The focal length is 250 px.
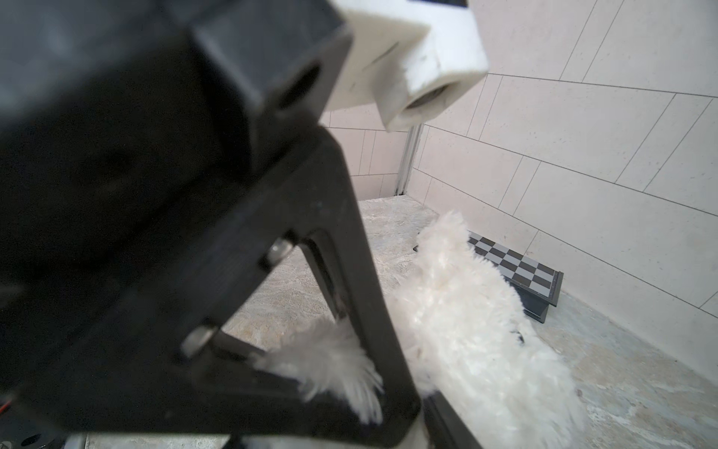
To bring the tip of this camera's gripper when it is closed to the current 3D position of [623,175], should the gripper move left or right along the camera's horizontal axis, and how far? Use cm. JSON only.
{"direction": "right", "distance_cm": 48.1}

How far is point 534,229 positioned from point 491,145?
0.684ft

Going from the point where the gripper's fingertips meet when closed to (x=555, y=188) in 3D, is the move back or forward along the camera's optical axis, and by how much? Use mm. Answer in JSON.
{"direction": "forward", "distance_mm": 421}

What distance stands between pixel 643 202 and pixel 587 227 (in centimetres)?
8.0

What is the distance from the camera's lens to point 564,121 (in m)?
0.487

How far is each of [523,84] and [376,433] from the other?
692mm

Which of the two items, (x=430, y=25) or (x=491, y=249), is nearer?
(x=430, y=25)

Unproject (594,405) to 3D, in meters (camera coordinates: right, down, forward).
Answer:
(0.311, 0.190, 0.314)

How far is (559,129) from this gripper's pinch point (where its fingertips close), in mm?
637

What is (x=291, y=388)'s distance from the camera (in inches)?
2.37

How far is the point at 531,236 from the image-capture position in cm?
56.6

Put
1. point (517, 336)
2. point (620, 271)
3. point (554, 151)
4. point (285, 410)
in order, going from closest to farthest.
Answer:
point (285, 410) → point (517, 336) → point (620, 271) → point (554, 151)

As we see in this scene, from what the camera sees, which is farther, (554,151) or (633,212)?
(554,151)

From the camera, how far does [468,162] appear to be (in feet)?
2.167

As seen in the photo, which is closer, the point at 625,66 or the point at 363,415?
the point at 363,415

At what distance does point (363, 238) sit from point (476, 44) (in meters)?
0.068

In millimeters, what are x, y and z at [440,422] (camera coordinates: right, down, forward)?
(26, 45, 67)

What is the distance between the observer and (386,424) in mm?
70

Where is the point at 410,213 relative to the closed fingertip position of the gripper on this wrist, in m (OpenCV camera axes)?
(0.178, -0.122, 0.600)

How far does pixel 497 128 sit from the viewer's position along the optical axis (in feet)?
1.932

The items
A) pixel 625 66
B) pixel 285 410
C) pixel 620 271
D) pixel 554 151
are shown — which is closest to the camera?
pixel 285 410

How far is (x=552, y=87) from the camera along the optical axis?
0.495 metres

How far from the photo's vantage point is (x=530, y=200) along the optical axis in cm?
55.7

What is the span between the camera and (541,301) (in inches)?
16.31

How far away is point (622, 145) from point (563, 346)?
0.336m

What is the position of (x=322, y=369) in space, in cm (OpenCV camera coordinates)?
(-0.6, 3.1, 6.7)
